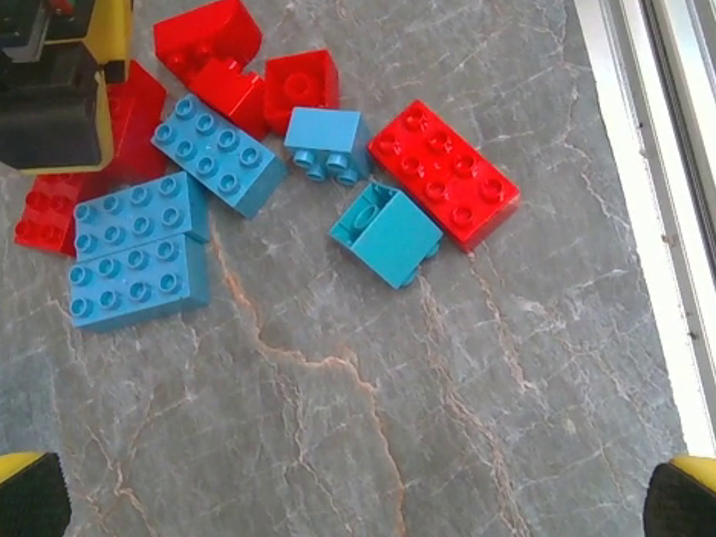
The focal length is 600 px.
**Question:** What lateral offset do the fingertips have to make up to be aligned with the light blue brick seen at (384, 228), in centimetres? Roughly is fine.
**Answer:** About 1 cm to the right.

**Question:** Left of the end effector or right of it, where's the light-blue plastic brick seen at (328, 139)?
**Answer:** Left, that's it.

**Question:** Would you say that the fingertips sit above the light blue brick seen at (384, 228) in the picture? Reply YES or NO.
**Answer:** NO.

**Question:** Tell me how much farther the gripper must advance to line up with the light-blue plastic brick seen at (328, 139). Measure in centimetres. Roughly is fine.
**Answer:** Around 19 cm forward.

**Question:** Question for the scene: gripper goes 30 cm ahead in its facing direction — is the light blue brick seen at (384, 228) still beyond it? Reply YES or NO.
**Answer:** NO

